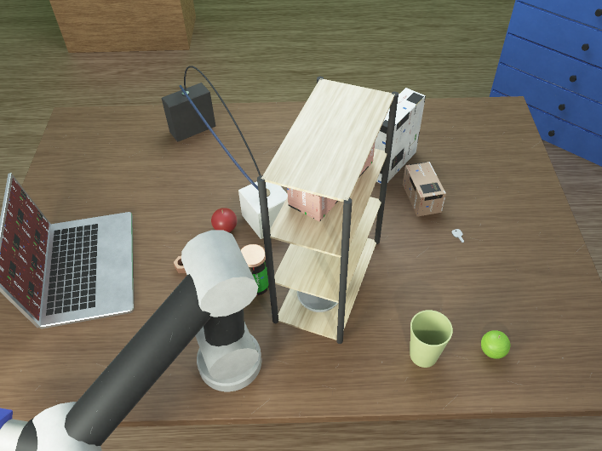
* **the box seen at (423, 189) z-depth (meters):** 1.51
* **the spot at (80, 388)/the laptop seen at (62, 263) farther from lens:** laptop seen at (62, 263)
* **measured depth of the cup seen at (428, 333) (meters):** 1.28
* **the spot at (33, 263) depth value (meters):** 1.39
